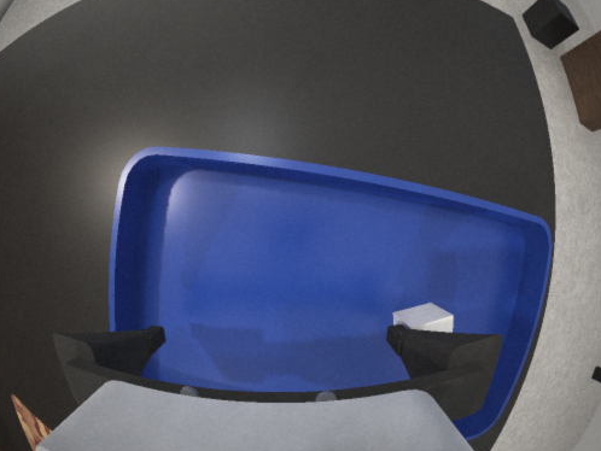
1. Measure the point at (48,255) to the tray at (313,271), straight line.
A straight line from the point at (48,255) to the tray at (313,271) would be 18.8 cm long.
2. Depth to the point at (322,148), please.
As far as I can tell, the point at (322,148) is 12.8 cm from the camera.
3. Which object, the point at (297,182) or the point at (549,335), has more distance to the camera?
Looking at the point at (297,182) and the point at (549,335), the one further back is the point at (549,335).
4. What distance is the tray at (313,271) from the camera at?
The z-distance from the camera to the tray at (313,271) is 12.4 cm.
